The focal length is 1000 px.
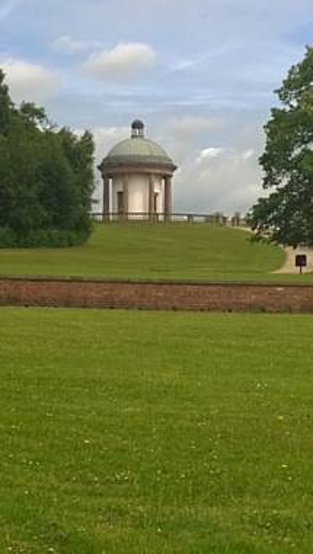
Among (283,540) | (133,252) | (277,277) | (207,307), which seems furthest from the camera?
(133,252)

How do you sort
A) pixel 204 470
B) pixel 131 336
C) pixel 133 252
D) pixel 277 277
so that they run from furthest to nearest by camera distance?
pixel 133 252 → pixel 277 277 → pixel 131 336 → pixel 204 470

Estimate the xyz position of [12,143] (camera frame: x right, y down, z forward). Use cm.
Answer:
(-995, -924, 6916)

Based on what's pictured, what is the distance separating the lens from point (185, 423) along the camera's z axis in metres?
10.4

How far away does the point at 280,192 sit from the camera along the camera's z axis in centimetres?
4631

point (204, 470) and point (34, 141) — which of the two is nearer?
point (204, 470)

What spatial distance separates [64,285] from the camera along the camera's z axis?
2994 cm

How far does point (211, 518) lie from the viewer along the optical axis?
6981 millimetres

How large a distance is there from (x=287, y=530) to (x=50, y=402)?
5.11 meters

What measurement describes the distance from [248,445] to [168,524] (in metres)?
2.72

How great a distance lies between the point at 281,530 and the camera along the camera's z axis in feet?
22.4

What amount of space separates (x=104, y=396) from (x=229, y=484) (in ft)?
14.0

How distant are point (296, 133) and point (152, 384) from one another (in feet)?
113

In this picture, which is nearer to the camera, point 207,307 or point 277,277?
point 207,307

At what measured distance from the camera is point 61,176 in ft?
232

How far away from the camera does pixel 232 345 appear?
18.9 m

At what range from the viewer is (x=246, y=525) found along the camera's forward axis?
6863mm

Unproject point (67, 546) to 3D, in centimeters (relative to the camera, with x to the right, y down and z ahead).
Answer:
(-56, 170, 628)

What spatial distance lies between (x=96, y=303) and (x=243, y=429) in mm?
20016

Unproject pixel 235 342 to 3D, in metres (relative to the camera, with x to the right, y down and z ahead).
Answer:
(1.53, 1.28, 19.44)

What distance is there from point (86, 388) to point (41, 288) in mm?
17499

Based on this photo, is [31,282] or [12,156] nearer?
[31,282]

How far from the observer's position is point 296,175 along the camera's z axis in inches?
1811
